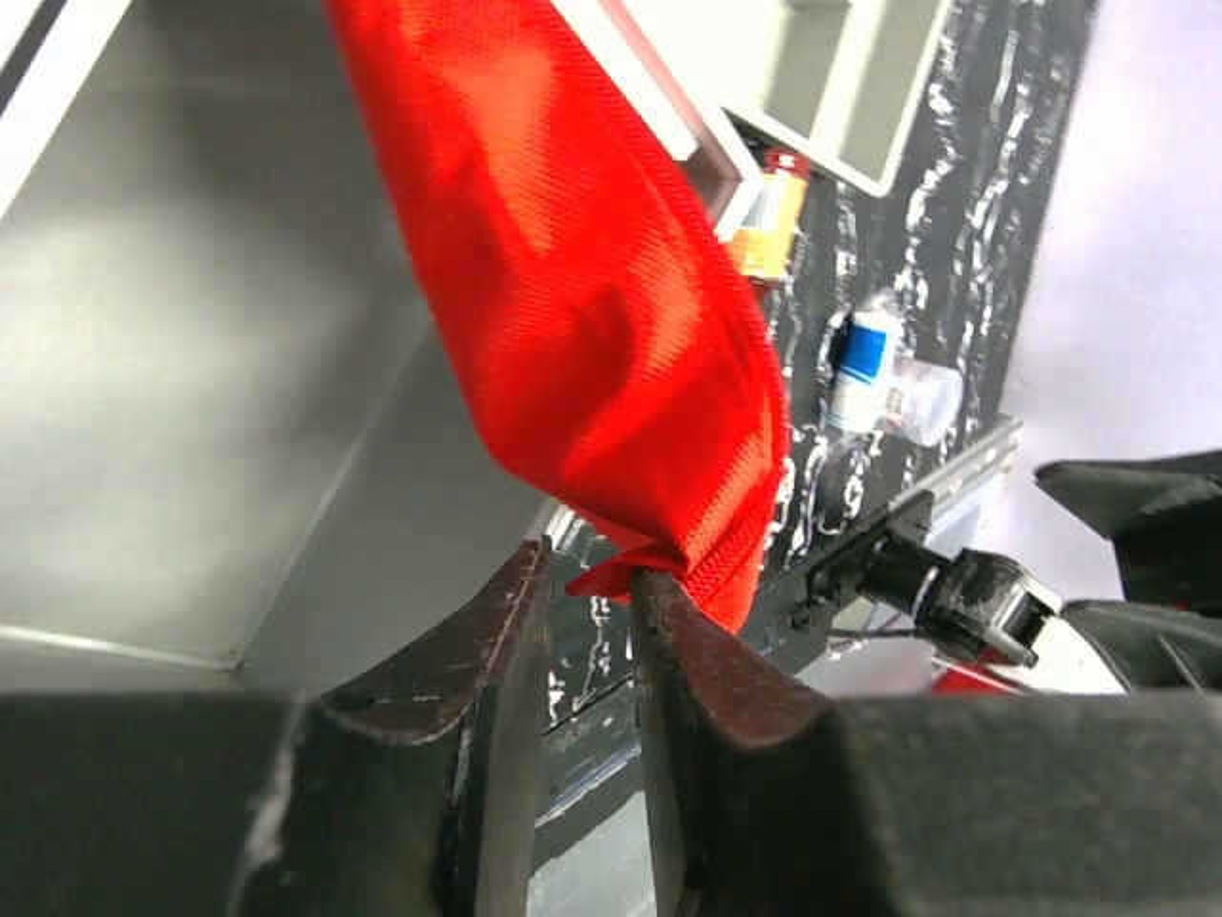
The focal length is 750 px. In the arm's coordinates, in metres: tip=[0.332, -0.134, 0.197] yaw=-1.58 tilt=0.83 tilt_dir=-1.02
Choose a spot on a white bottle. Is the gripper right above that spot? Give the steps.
White bottle: at (875, 329)
Spot straight below the gripper: (588, 559)
Gap right in the picture ≈ 0.389 m
Gap up in the picture ≈ -0.062 m (measured parallel to the ground, though from here the point appears above the landing spot)
Picture right, in the arm's axes = (cos(yaw), sin(yaw)) = (cos(-1.58), sin(-1.58)) = (-0.009, -1.000)
Picture up, in the arm's axes = (-sin(yaw), cos(yaw)) = (1.000, -0.009)
Move = gap right · picture right + gap up · picture up = 0.389 · (-0.009, -1.000) + (-0.062) · (1.000, -0.009) = (-0.066, -0.388) m
Target = tip + move = (0.332, -0.134) + (-0.066, -0.388) = (0.266, -0.522) m
Length of the move = √((-0.066)² + (-0.388)²) = 0.394 m
Lined up (within 0.02 m)? 0.394 ≥ 0.02, so no
